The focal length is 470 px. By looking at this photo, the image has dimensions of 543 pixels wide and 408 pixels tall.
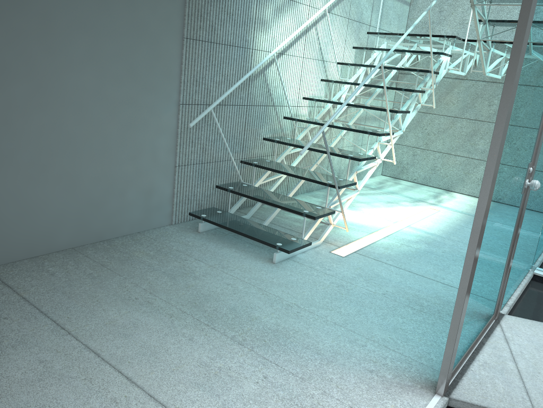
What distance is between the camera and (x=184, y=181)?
3171mm

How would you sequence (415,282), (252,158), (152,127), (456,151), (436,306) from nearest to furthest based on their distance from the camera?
(436,306)
(415,282)
(152,127)
(252,158)
(456,151)

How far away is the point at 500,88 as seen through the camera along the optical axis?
4801 millimetres

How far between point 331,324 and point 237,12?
2166mm

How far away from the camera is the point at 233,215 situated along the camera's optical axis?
315 centimetres

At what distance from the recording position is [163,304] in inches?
83.9

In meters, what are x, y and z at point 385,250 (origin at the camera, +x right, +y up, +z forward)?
(0.77, -0.42, 3.15)

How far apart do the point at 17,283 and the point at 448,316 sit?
2066 mm

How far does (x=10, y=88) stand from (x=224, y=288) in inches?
54.3

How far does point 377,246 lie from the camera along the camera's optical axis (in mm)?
3213

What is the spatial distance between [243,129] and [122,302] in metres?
1.76

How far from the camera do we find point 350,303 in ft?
7.69

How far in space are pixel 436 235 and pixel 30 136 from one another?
283cm

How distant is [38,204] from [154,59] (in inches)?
41.0

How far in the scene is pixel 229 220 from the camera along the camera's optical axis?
10.0 ft

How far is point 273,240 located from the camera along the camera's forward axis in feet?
9.12

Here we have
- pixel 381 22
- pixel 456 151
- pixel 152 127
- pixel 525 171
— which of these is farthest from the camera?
pixel 456 151

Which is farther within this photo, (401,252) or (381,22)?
(381,22)

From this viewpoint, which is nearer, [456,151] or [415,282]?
[415,282]

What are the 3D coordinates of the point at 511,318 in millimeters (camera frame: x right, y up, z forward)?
(1212, -660, 2374)

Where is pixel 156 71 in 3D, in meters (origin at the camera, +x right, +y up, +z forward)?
(-0.68, 0.69, 2.80)

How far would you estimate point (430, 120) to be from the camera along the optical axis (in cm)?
527

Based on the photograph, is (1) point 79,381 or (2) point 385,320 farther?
(2) point 385,320
